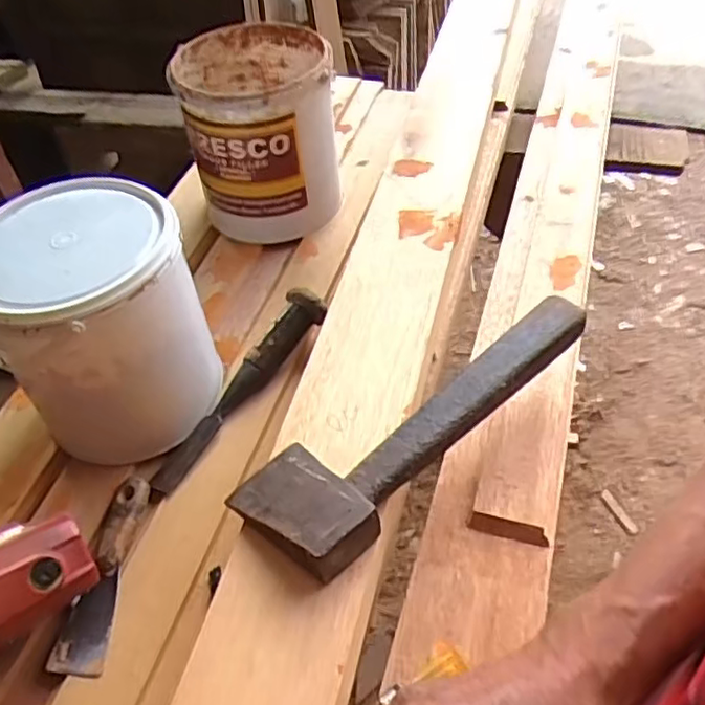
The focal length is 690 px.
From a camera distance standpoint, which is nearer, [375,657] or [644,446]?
[375,657]

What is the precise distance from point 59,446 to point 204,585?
0.675 feet

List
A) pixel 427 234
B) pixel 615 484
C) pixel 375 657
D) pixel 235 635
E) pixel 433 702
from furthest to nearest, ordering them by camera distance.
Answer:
pixel 615 484
pixel 375 657
pixel 427 234
pixel 235 635
pixel 433 702

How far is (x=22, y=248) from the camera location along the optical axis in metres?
0.545

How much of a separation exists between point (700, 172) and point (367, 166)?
182.8 cm

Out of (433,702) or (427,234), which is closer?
(433,702)

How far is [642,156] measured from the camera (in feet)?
3.362

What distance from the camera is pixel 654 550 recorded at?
33.3 centimetres

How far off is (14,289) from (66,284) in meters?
0.039

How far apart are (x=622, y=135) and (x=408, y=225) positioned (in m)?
0.495

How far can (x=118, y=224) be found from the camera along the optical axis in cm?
56.6

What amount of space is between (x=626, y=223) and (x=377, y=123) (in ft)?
4.776

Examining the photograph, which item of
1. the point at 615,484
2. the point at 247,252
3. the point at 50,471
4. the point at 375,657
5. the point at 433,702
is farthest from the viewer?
the point at 615,484

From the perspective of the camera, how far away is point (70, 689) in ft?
1.657

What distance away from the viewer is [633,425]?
1.580 m

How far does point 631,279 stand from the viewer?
1.959m

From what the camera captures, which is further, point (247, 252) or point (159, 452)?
point (247, 252)

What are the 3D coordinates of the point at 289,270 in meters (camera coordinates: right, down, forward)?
(-0.073, -0.096, 0.802)

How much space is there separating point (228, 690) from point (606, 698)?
0.823 ft

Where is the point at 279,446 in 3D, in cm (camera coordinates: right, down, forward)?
(-6.0, 7.8, 56.7)

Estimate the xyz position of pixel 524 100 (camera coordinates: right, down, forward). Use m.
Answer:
(0.646, -0.950, 2.583)

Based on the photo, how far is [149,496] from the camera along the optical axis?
0.612 m

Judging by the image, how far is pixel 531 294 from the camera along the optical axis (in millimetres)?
759
